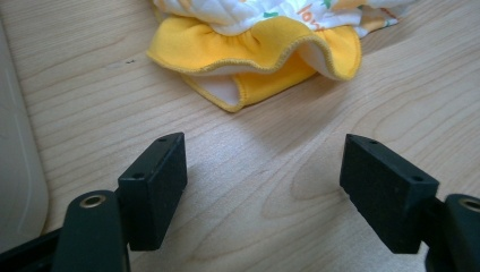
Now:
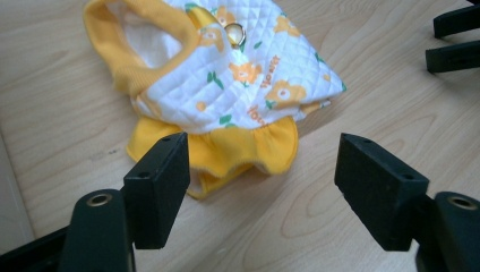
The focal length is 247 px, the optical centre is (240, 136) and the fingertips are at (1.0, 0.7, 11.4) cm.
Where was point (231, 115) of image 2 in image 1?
[277, 12]
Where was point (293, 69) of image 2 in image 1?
out of view
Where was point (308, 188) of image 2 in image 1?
[373, 112]
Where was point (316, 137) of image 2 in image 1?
[380, 58]
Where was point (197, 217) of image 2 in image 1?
[229, 135]
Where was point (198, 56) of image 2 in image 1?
out of view
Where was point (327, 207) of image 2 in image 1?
[400, 135]
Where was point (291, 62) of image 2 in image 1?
out of view
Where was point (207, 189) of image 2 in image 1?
[246, 99]
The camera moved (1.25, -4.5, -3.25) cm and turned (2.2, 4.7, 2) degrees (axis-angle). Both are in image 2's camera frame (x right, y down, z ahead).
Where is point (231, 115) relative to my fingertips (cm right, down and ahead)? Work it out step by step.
Same point in image 1: (277, 12)
Lens distortion: small
Without the rotation = (277, 12) rotated by (-2.2, -4.7, -2) degrees = (252, 24)
Shift in y = 24 - 115 = -91 px
Pixels from centre = 24 - 136 = -112 px
Depth = (focal length * move down - pixels from centre * move ahead) / shift = (247 * (-4.5) - (-112) * (-3.25)) / (-91) = (-1111.5 - 364) / (-91) = -1475.5 / (-91) = 16.2 cm
Right of the camera = (x - centre x) * depth / focal length = (231 - 240) * 16.2 / 247 = -0.6 cm
Down from the camera = (y - centre y) * depth / focal length = (115 - 136) * 16.2 / 247 = -1.4 cm
Offset = (right, down, depth) - fingertips = (-0.6, -1.4, 16.2) - (1.0, 0.7, 11.4) = (-1.6, -2.1, 4.8) cm
Would the fingertips close on that exact spot? no
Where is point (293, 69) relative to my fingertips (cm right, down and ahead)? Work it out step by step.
Same point in image 1: out of view, so can't triangulate
Estimated depth: about 18.0 cm
Right of the camera = (x - centre x) * depth / focal length = (293 - 240) * 18.0 / 247 = 3.9 cm
Down from the camera = (y - centre y) * depth / focal length = (69 - 136) * 18.0 / 247 = -4.9 cm
Offset = (right, down, depth) - fingertips = (3.9, -4.9, 18.0) - (1.0, 0.7, 11.4) = (2.9, -5.6, 6.6) cm
Would the fingertips close on that exact spot? no
